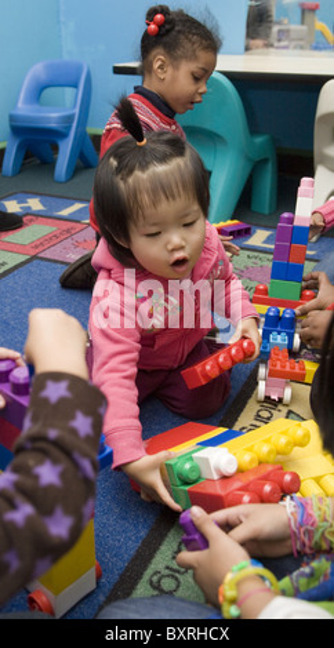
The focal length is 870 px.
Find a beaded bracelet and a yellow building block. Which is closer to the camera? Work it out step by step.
Beaded bracelet: at (233, 581), depth ≈ 76.1 cm
Yellow building block: at (268, 443), depth ≈ 99.4 cm
Depths: 76.1 < 99.4
Closer: beaded bracelet
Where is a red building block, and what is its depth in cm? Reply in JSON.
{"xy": [244, 488], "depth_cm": 92.9}
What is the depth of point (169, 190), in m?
0.998
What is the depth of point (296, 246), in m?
1.317
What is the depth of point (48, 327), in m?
0.725
